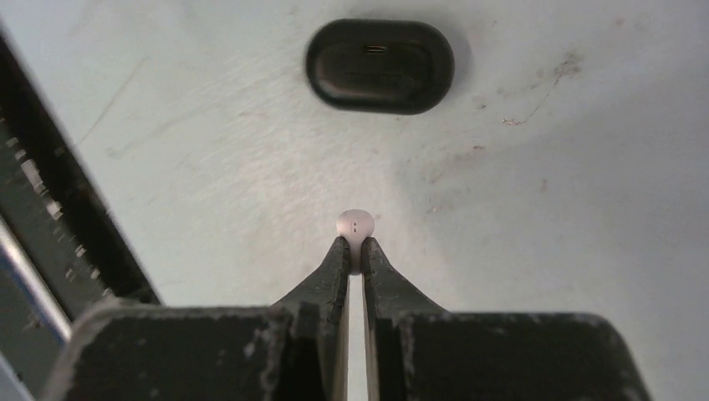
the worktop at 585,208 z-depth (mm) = 177
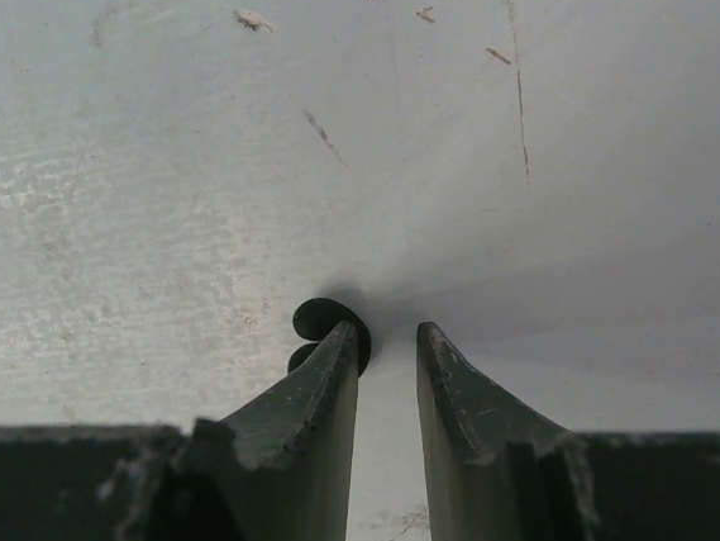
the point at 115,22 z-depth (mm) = 145
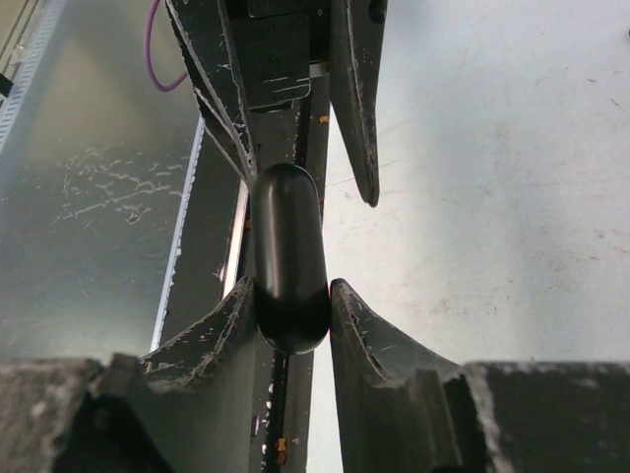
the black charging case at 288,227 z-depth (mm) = 136
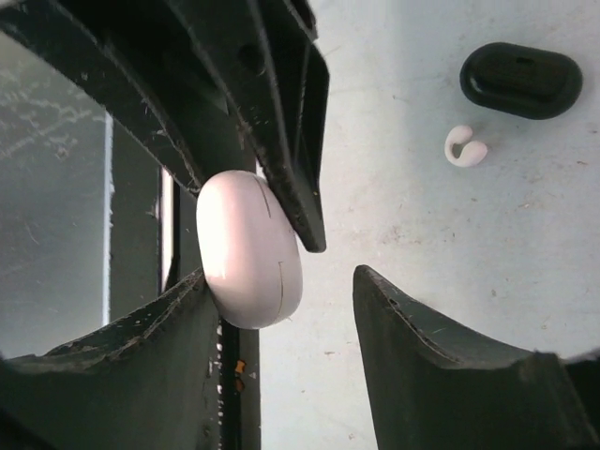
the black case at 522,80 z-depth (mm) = 240
